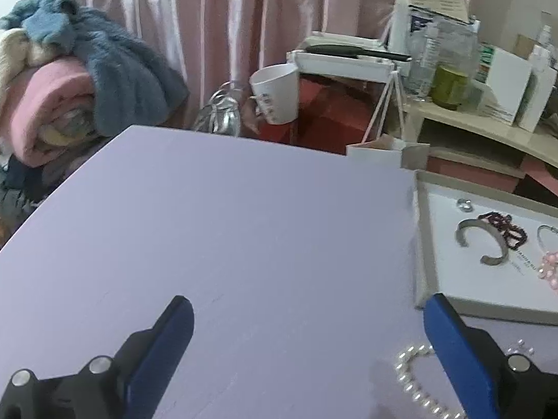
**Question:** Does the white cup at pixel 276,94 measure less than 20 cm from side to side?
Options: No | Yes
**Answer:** Yes

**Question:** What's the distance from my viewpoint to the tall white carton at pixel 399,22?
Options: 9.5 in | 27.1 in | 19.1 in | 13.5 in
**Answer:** 27.1 in

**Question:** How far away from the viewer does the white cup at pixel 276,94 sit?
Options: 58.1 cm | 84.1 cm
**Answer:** 58.1 cm

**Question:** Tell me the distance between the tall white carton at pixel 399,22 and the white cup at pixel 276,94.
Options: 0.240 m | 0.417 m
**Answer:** 0.417 m

